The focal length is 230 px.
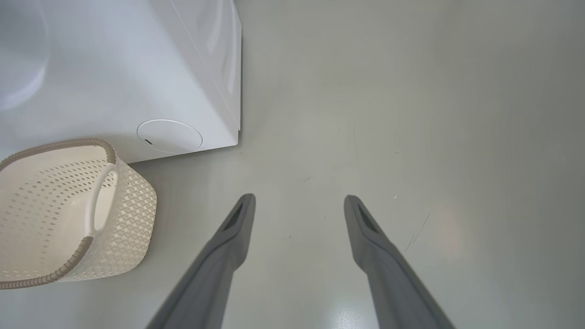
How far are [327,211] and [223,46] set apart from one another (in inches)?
14.77

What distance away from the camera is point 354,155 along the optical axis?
0.401 meters

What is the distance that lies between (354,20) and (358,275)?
622mm

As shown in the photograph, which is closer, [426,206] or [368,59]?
[426,206]

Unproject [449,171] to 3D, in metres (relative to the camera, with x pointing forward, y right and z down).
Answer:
(0.359, 0.252, 0.011)

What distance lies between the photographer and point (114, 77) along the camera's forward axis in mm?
278

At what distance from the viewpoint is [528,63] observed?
1.439 feet

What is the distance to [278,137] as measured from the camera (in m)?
0.448

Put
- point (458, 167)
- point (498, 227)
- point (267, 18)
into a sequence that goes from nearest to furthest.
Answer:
1. point (498, 227)
2. point (458, 167)
3. point (267, 18)

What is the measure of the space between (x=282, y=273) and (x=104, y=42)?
364 mm

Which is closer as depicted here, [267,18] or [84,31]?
[84,31]

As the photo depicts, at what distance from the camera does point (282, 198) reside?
38.4cm

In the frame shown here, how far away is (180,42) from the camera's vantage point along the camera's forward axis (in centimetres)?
27.3

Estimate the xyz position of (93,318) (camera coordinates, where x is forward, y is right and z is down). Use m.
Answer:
(0.339, -0.320, 0.246)

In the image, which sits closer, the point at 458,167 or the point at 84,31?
the point at 84,31

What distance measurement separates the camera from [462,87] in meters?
0.437

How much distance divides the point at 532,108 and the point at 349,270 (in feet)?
1.446

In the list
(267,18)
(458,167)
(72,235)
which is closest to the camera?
(458,167)

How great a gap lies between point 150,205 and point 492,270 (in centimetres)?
53.5

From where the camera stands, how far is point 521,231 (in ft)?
0.978

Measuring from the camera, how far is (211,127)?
1.267 ft

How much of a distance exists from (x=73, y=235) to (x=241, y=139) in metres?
0.387

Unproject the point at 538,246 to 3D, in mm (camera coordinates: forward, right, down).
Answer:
(285, 329, 110)
